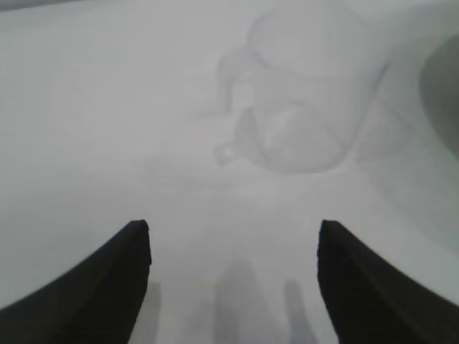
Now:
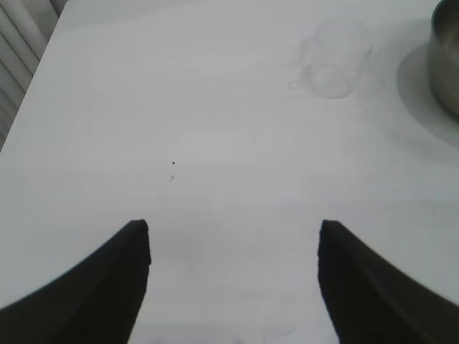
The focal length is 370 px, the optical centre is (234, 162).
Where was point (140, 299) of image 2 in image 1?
on the gripper
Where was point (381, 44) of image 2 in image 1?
[372, 58]
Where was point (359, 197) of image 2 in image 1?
out of view
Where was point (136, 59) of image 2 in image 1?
out of view
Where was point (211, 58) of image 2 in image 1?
[49, 131]
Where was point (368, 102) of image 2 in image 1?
[386, 179]
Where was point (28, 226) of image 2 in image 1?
out of view
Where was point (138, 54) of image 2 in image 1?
out of view
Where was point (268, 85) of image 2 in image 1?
[170, 173]
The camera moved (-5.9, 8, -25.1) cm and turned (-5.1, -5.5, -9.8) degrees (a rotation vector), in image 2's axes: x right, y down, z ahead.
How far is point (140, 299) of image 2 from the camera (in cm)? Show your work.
Same point in image 1: it moves with the camera, so can't triangulate
Depth by eye ~ 11.4 cm
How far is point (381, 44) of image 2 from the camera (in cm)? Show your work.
Same point in image 1: (372, 58)
Lens distortion: small
With the camera's turn undone = (372, 58) rotated by (5.1, 5.5, 9.8) degrees = (439, 46)
Shift in x = 439 - 381 = 58 px
Pixels from centre = 439 - 234 = 205 px
Depth = (focal length * move right - pixels from centre * move ahead) / shift = (370 * (-5.9) - 205 * (-25.1)) / 58 = (-2183 - (-5145.5)) / 58 = 2962.5 / 58 = 51.1 cm
